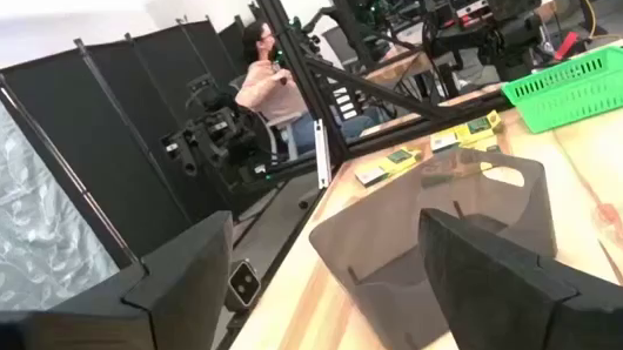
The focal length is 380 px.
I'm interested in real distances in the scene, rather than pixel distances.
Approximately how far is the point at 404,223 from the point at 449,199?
55mm

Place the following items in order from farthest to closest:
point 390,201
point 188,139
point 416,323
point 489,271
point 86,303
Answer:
1. point 188,139
2. point 390,201
3. point 416,323
4. point 489,271
5. point 86,303

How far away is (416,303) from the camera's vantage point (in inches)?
11.73

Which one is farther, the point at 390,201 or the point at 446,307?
the point at 390,201

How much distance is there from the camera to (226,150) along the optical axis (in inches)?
34.37

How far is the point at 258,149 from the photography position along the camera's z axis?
97.0 centimetres

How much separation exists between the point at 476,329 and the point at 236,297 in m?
0.423

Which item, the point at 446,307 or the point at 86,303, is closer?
the point at 86,303

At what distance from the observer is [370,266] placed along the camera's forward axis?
1.372 feet

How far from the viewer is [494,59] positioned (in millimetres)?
658

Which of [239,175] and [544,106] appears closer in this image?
[544,106]

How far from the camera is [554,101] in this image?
1.673 feet

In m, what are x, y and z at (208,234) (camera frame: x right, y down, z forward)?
(-0.023, 0.013, 0.086)

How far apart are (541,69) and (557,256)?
43.6cm

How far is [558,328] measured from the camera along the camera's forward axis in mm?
63

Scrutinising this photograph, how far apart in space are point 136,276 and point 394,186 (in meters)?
0.371

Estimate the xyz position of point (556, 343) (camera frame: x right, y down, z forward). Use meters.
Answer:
(0.040, 0.028, 0.064)

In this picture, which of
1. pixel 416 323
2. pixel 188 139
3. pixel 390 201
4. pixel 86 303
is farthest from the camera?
pixel 188 139

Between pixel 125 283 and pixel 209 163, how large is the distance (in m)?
0.839

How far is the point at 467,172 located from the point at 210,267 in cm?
37.4

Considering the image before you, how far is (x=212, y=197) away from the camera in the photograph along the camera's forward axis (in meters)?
2.816

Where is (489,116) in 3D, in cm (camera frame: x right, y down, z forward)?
(29.0, -9.5, 62.8)

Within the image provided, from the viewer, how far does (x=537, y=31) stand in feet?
1.975
